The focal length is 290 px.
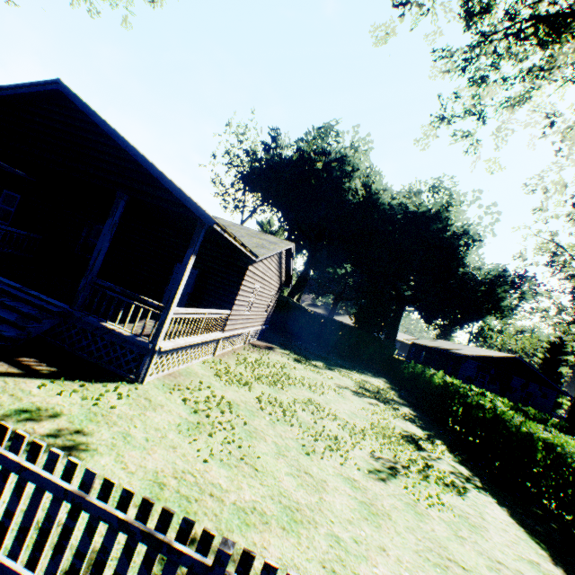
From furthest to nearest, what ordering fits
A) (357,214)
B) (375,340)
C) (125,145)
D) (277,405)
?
(357,214) > (375,340) > (277,405) > (125,145)

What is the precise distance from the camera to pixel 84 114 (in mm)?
8242

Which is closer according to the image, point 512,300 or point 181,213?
point 181,213

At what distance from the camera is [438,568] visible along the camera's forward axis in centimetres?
484

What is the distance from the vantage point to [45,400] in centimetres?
535

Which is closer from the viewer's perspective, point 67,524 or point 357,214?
point 67,524

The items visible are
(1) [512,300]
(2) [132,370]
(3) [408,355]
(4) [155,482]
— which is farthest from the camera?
(3) [408,355]

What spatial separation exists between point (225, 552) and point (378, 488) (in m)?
5.73

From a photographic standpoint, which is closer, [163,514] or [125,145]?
[163,514]

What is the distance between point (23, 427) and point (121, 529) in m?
3.46

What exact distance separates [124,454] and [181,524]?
305cm

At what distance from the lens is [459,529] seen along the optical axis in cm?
622

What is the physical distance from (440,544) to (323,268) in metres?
53.9

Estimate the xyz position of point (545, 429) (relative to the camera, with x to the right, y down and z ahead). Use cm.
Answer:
(958, 528, 1066)

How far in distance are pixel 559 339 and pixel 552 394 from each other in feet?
95.4

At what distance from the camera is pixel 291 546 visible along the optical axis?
13.7ft

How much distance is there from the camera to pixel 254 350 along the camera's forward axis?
16.5 m

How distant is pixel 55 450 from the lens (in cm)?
260

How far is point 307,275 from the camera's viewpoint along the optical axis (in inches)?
2015

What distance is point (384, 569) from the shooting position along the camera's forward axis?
4398 mm

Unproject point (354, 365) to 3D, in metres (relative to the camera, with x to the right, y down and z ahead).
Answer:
(6.17, 7.16, 26.50)

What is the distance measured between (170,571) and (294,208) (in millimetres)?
46184

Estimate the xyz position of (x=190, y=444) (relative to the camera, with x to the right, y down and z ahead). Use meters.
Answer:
(-1.91, 3.09, 5.67)
